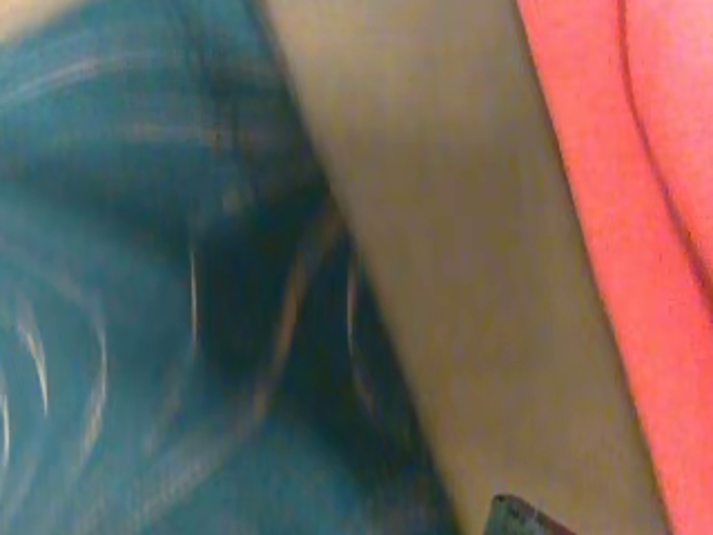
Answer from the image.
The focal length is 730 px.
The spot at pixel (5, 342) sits 6.4 inches from the camera.
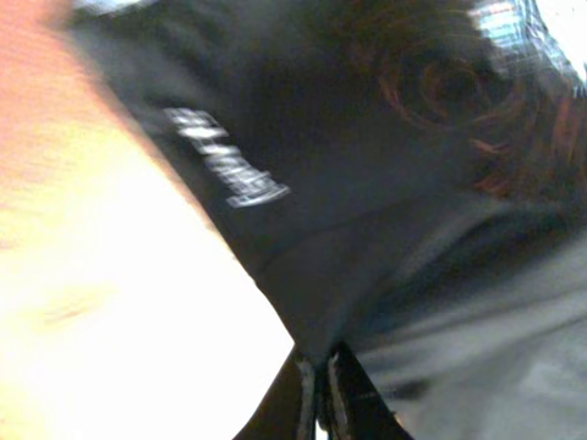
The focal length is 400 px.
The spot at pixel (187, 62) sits 6.0 inches from the camera.
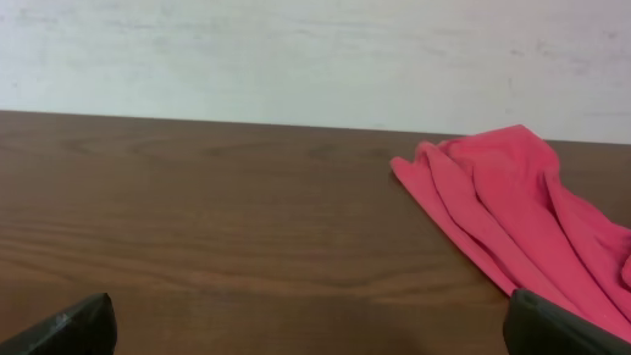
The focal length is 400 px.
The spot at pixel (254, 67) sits 22.0 inches from the camera.
